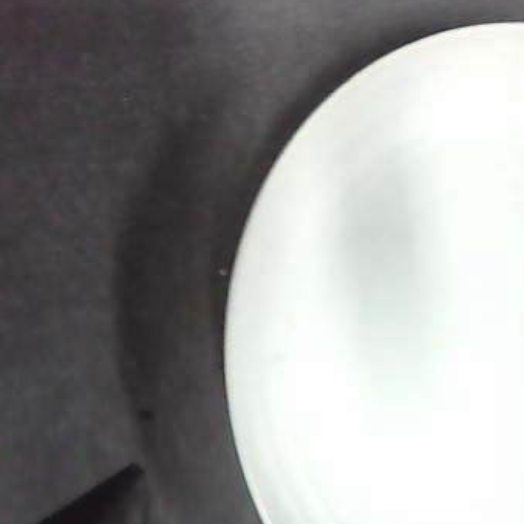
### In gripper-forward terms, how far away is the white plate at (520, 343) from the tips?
11.0 cm.

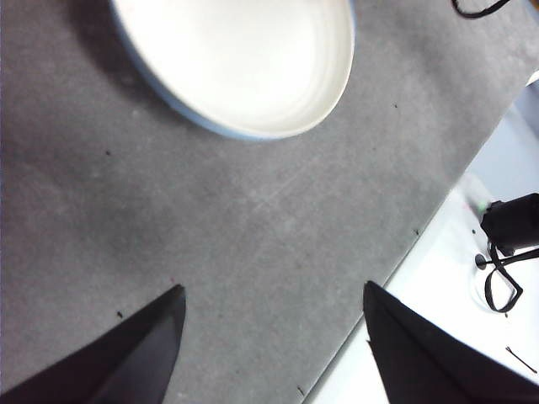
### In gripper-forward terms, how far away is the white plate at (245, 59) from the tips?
27.3 cm.

